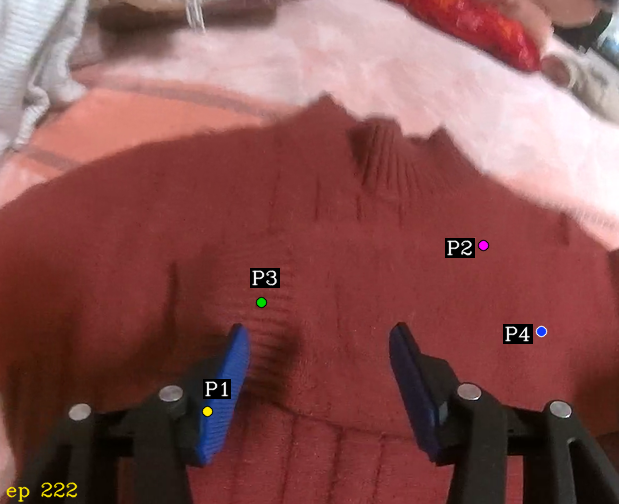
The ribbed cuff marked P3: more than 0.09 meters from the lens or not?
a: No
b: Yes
b
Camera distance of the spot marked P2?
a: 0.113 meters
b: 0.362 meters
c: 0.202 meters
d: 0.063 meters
c
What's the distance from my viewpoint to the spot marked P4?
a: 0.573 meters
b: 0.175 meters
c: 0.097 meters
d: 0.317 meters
b
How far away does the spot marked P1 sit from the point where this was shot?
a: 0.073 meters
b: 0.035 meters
a
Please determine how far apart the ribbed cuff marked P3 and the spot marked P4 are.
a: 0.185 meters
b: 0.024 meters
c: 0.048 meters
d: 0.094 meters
a
